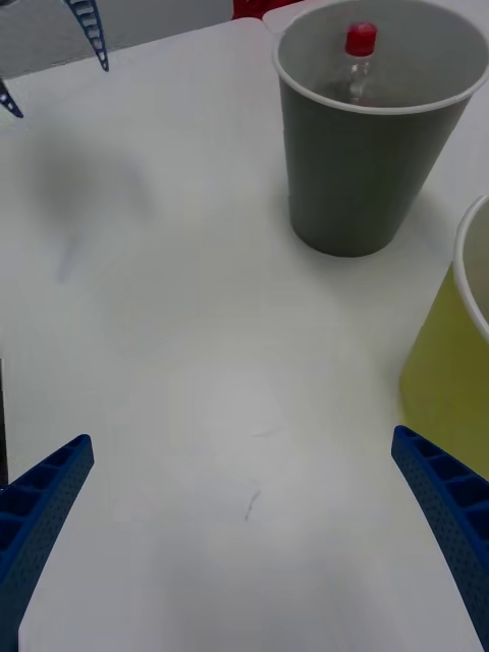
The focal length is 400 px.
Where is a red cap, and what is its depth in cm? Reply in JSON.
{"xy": [361, 39], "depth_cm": 44.8}
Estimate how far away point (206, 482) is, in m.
0.407
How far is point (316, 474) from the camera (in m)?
0.410
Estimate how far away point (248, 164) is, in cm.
64.5
